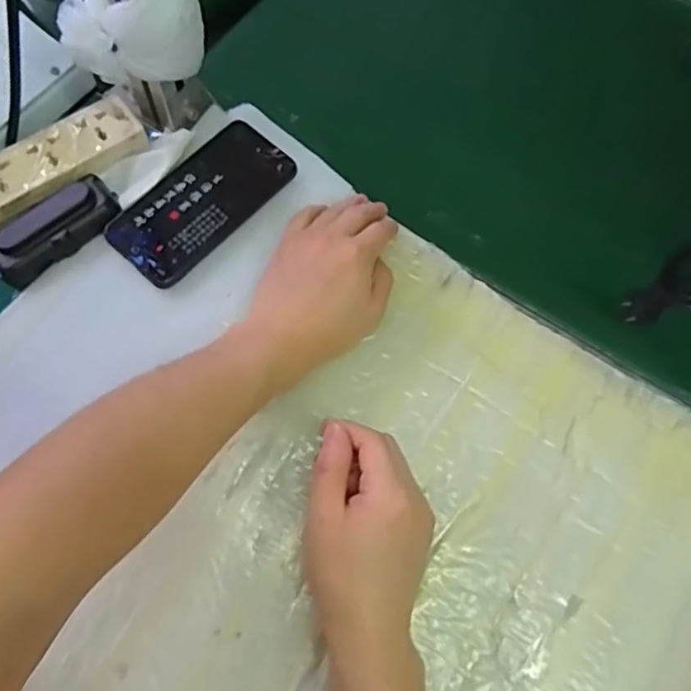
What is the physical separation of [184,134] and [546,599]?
1.475 feet

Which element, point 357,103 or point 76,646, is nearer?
point 76,646

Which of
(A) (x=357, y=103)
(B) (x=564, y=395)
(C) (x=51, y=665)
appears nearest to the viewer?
(C) (x=51, y=665)

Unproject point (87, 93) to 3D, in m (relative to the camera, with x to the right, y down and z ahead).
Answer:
(-0.243, -0.238, 0.563)

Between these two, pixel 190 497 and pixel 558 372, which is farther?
pixel 558 372

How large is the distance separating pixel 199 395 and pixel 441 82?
0.420 metres

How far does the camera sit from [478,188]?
577mm

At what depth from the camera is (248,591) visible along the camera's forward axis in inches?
16.38

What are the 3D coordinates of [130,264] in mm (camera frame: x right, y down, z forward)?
(-168, -65, 480)

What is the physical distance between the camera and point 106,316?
0.466 metres

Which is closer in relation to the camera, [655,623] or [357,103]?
[655,623]

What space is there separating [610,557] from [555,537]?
0.122 ft

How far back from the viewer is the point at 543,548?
0.439 m

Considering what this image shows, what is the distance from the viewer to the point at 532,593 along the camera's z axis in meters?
0.427

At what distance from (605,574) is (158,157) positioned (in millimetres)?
455

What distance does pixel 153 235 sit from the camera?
485 mm

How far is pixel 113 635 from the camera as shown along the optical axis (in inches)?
15.76

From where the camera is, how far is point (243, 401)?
0.369 m

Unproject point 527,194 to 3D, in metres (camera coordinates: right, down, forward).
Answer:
(0.166, -0.140, 0.580)

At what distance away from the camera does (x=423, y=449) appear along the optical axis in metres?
0.456

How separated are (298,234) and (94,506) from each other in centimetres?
26.2

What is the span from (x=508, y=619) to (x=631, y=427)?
0.159 meters

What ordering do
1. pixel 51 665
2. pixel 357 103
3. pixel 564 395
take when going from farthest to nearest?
pixel 357 103, pixel 564 395, pixel 51 665
